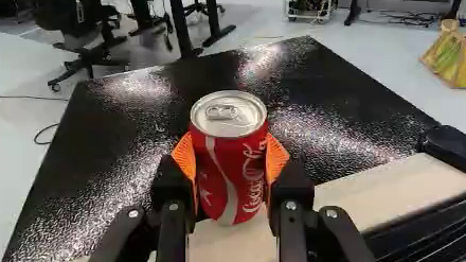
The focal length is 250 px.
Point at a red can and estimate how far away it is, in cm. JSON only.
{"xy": [232, 176], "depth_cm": 18.3}
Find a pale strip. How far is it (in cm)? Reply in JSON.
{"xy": [413, 189], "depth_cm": 23.3}
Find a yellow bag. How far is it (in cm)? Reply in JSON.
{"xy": [460, 58], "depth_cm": 161.1}
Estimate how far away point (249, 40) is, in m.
2.604
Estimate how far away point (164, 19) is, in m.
3.333
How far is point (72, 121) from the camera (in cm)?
37.5
